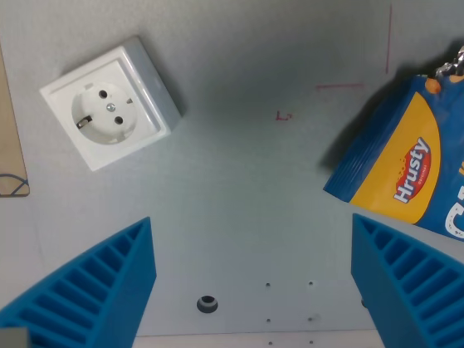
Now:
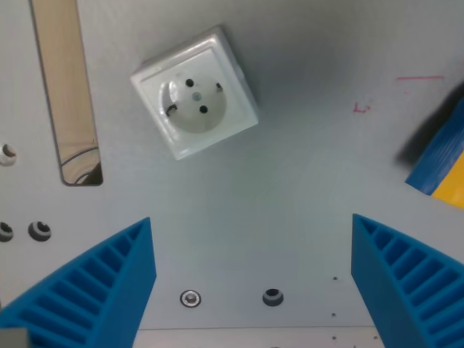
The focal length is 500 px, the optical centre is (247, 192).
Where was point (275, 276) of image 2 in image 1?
[210, 284]
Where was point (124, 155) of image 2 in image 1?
[49, 165]
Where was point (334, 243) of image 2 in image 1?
[266, 250]
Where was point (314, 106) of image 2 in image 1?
[236, 115]
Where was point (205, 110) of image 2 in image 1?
[120, 121]
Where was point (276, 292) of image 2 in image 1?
[212, 300]
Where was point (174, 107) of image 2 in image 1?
[88, 119]
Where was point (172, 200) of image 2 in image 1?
[101, 209]
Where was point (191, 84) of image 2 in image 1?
[104, 95]
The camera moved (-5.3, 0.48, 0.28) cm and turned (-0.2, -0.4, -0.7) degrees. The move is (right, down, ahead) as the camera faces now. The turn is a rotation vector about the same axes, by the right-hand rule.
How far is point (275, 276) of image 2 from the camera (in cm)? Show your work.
Same point in image 1: (210, 284)
Lens distortion: small
Without the rotation = (210, 284) rotated by (0.2, 0.4, 0.7) degrees = (212, 282)
Disparity in x = 212 - 275 = -63 px
Pixels from centre = 212 - 247 = -35 px
Depth = (focal length × move right - pixels from centre × move ahead) / disparity = (500 × (-5.3) - (-35) × 0.28) / (-63) = (-2650 - (-9.8)) / (-63) = -2640.2 / (-63) = 41.9 cm
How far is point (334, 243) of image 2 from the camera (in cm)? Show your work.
Same point in image 1: (266, 250)
Lens distortion: small
Without the rotation = (266, 250) rotated by (0.2, 0.4, 0.7) degrees = (269, 248)
Disparity in x = 269 - 334 = -65 px
Pixels from centre = 269 - 247 = 22 px
Depth = (focal length × move right - pixels from centre × move ahead) / disparity = (500 × (-5.3) - 22 × 0.28) / (-65) = (-2650 - 6.16) / (-65) = -2656.16 / (-65) = 40.9 cm
